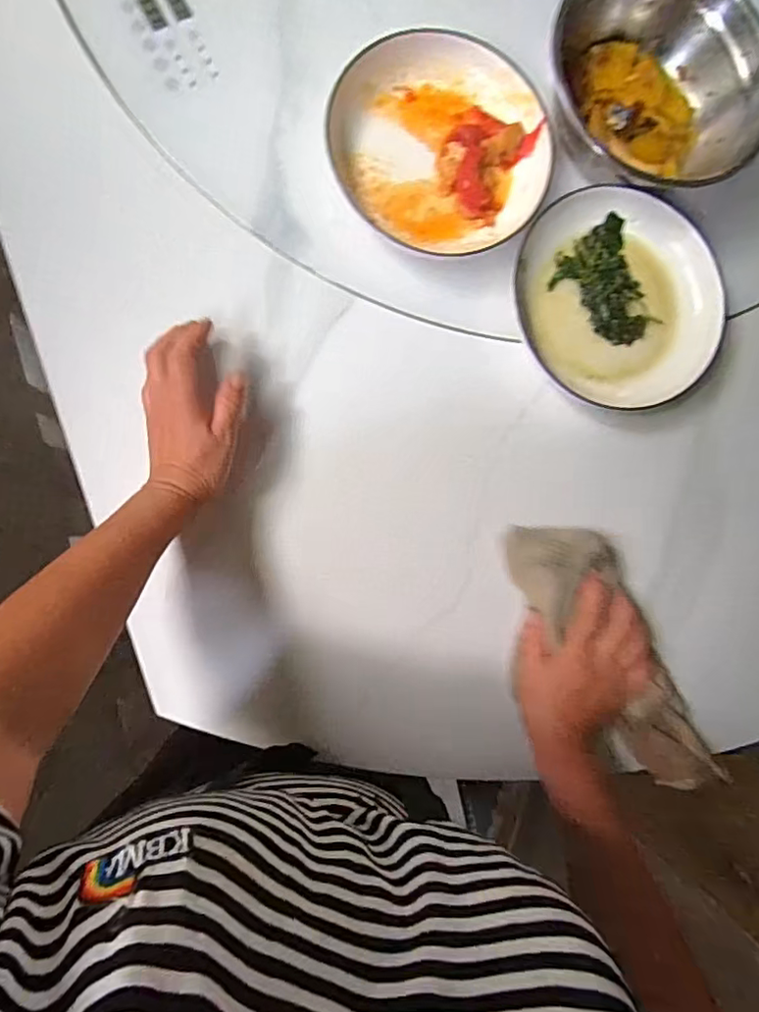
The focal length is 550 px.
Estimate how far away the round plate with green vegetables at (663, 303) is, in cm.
51.8
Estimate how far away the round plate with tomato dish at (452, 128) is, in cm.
50.2
